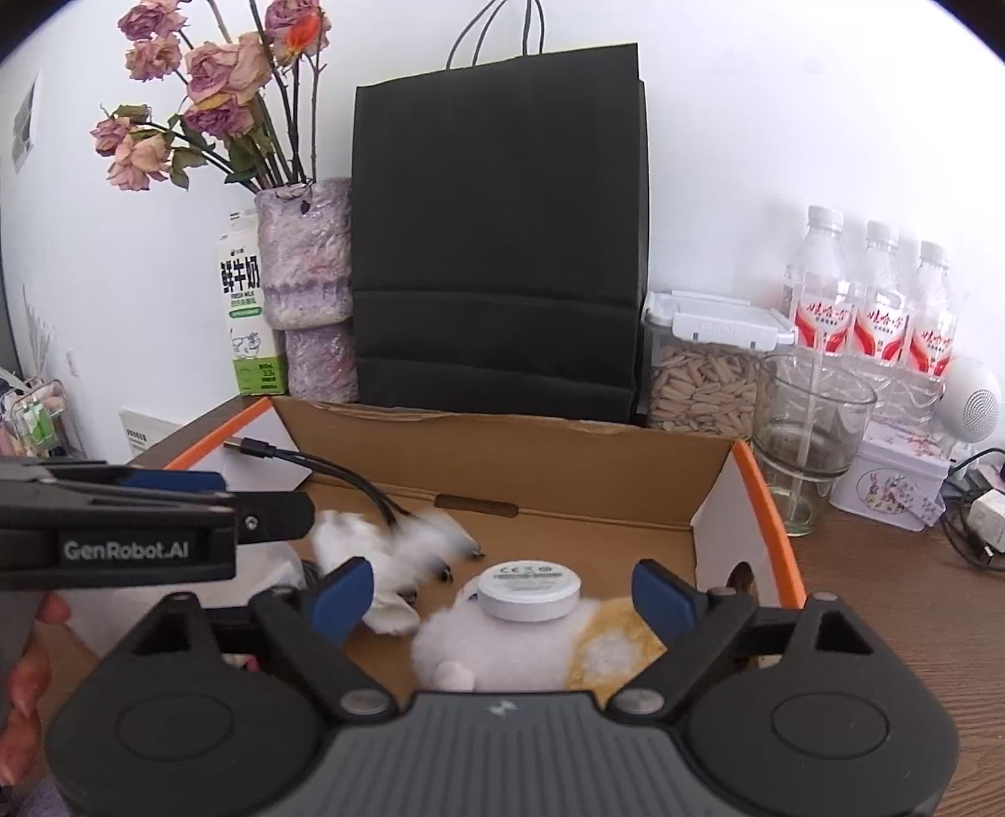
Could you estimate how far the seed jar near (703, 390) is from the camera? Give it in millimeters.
330 millimeters

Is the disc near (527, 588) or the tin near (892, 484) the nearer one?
the disc

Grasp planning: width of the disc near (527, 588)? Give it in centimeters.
4.0 centimeters

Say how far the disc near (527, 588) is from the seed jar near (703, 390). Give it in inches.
9.2 inches

